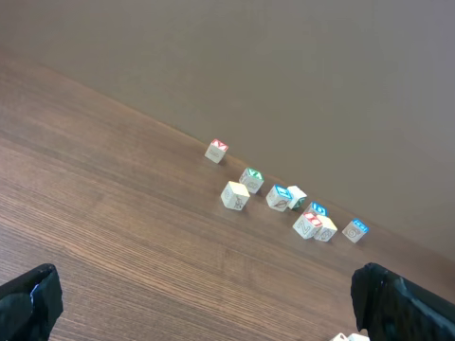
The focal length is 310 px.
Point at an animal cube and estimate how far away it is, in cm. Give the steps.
Location: (235, 194)
Edge pixels: (227, 207), (242, 184)
Apparent size = √((242 − 227)² + (207 − 184)²) = 27 px
Physical size ≈ 4.2 cm
Distance from the camera = focal length × physical size / apparent size = 310 × 4.2 / 27 = 48.2 cm
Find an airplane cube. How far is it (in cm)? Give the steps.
Location: (280, 197)
Edge pixels: (272, 208), (284, 189)
Apparent size = √((284 − 272)² + (208 − 189)²) = 22 px
Physical size ≈ 3.9 cm
Distance from the camera = focal length × physical size / apparent size = 310 × 3.9 / 22 = 55.0 cm
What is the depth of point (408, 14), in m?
0.50
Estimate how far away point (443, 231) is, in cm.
68.9
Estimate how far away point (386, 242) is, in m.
0.64
